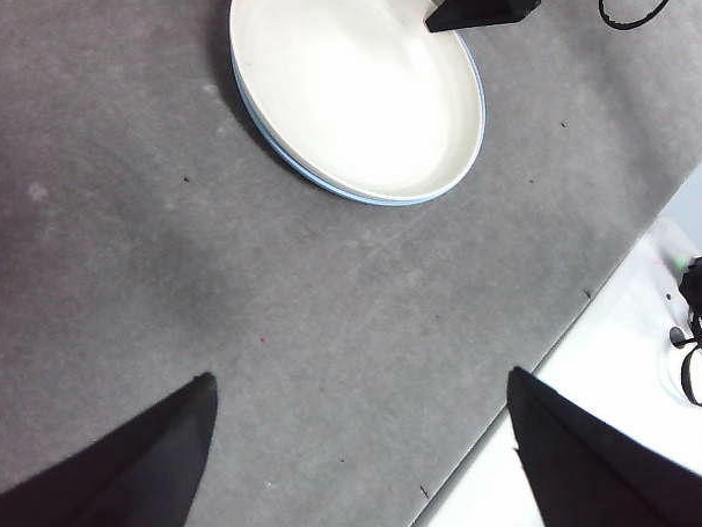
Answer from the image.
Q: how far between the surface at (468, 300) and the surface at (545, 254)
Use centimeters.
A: 9.1 centimeters.
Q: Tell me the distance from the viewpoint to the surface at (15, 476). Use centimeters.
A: 25.7 centimeters.
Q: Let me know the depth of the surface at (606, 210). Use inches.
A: 18.6 inches.
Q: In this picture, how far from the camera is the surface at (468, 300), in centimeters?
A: 38.8 centimeters.
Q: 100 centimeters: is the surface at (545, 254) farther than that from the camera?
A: No.
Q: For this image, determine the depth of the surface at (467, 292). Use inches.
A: 15.3 inches.
